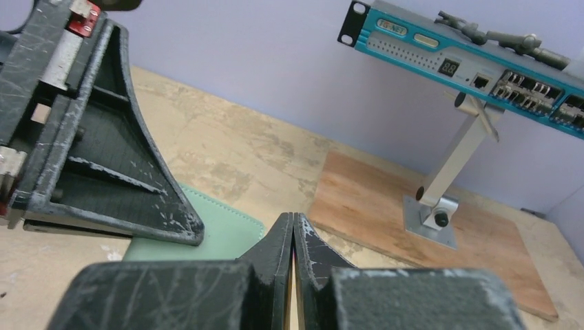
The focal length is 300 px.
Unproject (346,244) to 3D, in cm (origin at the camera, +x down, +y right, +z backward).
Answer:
(12.2, 7.8, -48.2)

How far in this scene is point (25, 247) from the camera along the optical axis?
1.109 ft

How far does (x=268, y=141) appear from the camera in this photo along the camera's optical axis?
0.63 meters

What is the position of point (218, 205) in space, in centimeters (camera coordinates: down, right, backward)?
(2.3, -5.0, -18.8)

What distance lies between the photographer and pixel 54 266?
13.10 inches

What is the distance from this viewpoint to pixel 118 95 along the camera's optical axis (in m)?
0.15

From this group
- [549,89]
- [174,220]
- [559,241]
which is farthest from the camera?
[559,241]

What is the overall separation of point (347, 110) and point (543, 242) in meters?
0.52

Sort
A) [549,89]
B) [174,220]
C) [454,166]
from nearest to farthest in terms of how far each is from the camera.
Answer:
[174,220] → [549,89] → [454,166]

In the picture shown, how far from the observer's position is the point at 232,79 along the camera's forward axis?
683mm

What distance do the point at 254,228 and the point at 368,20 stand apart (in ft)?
0.77

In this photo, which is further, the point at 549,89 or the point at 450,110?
the point at 450,110

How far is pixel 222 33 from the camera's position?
0.63m

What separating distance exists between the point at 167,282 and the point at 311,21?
626mm

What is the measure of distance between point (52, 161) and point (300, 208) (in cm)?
41.6

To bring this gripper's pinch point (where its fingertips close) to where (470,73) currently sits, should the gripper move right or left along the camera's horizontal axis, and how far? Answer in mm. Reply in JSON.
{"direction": "right", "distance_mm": 180}

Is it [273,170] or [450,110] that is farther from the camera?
[450,110]

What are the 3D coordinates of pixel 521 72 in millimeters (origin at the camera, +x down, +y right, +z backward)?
(-95, 220, -290)

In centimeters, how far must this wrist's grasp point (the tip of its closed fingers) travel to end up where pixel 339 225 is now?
35.8

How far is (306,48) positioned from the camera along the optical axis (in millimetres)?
612

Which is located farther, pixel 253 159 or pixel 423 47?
pixel 253 159

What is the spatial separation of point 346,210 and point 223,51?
43.1 cm

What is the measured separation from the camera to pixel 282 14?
58.4 centimetres

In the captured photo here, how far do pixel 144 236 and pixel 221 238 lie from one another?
0.155 ft

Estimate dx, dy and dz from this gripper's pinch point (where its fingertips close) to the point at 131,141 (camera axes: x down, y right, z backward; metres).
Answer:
(-0.040, -0.084, -0.006)

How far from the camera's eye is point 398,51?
308mm

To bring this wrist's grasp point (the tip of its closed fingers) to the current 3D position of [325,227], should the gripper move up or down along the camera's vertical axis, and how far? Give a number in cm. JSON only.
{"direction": "down", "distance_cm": 6.9}
